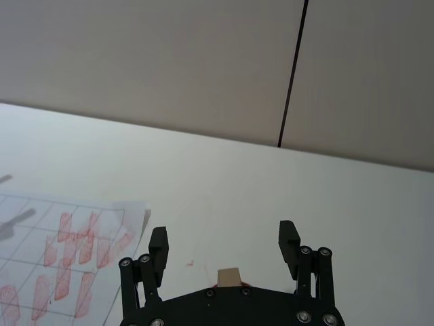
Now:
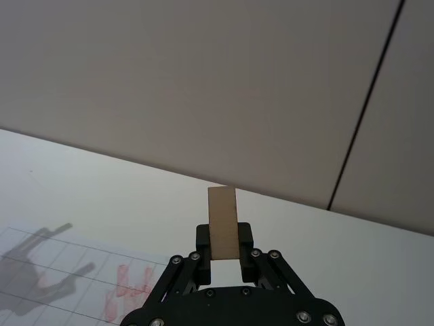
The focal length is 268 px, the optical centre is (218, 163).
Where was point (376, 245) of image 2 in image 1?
[323, 176]
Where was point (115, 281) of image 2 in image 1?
[57, 228]
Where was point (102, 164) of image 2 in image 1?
[46, 121]
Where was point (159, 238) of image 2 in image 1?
[104, 184]
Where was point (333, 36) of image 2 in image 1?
out of view
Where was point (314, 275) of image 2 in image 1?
[262, 206]
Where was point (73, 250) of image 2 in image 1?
[12, 203]
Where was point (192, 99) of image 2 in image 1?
[129, 38]
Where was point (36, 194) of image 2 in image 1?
out of view
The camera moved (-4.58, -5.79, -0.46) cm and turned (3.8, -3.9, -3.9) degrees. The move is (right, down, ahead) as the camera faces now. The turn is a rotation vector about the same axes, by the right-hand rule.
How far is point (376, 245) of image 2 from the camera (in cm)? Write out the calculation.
Match in image 1: (323, 176)
Lens distortion: small
Without the rotation = (323, 176) rotated by (-3.8, 3.9, 3.9) degrees = (344, 203)
Parallax in y = 203 - 245 = -42 px
Pixels from centre = 203 - 163 = 40 px
Depth = (focal length * move down - pixels from centre * move ahead) / parallax = (268 * (-5.79) - 40 * (-0.46)) / (-42) = (-1551.72 - (-18.4)) / (-42) = -1533.32 / (-42) = 36.5 cm
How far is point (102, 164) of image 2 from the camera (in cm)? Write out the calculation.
Match in image 1: (46, 121)
Lens distortion: small
Without the rotation = (46, 121) rotated by (-3.8, 3.9, 3.9) degrees = (75, 130)
Parallax in y = 130 - 164 = -34 px
Pixels from centre = 130 - 163 = -33 px
Depth = (focal length * move down - pixels from centre * move ahead) / parallax = (268 * (-5.79) - (-33) * (-0.46)) / (-34) = (-1551.72 - 15.18) / (-34) = -1566.9 / (-34) = 46.1 cm
